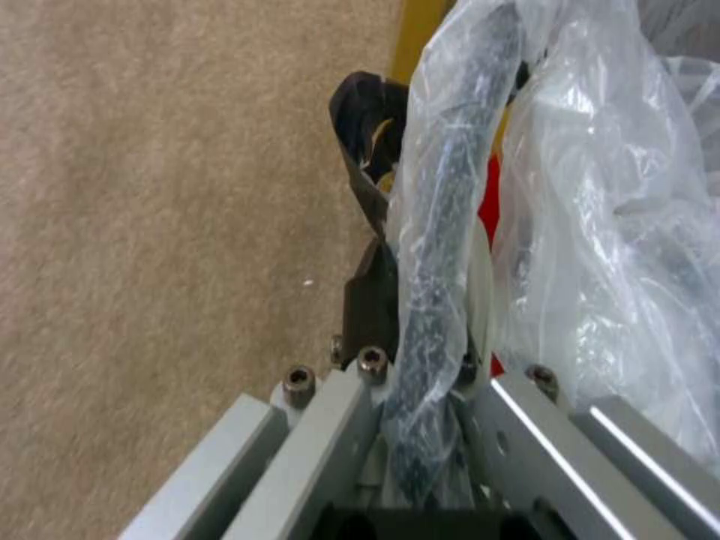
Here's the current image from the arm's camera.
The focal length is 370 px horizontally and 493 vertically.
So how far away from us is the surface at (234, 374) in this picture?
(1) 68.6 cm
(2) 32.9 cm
2

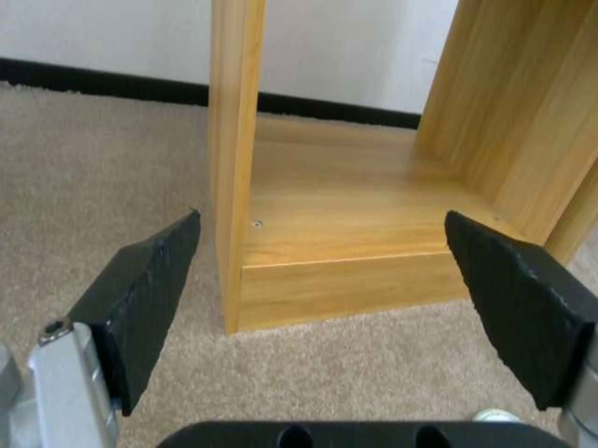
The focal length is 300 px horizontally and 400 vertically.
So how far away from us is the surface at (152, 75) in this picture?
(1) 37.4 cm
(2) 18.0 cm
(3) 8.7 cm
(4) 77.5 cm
4

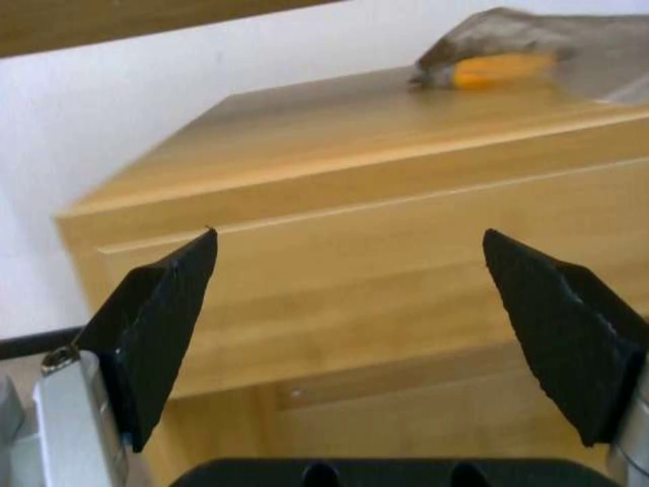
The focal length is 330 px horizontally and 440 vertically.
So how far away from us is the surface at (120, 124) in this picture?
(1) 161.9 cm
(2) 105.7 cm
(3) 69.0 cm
3

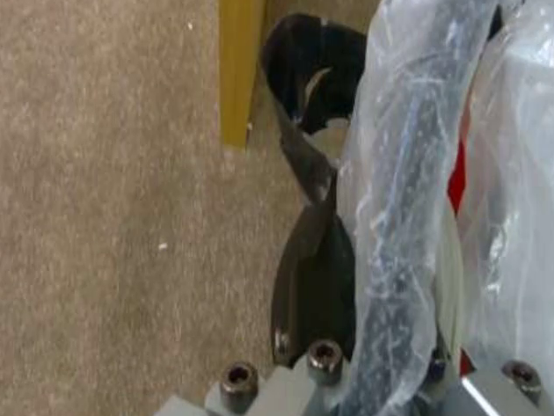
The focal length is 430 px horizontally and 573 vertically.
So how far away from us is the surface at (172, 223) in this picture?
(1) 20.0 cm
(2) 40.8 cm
2

